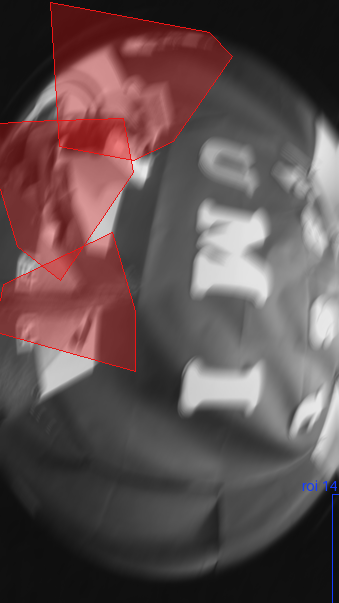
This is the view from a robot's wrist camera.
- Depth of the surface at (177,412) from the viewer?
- That's 0.51 m.
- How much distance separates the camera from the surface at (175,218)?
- Around 0.61 m.
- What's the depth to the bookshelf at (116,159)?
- That's 0.30 m.
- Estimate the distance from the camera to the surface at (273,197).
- About 0.59 m from the camera.
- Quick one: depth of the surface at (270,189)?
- I'd estimate 0.58 m.
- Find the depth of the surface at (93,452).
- Its depth is about 0.50 m.
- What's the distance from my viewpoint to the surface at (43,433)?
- Close to 0.48 m.
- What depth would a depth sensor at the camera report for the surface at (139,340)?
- 0.57 m.
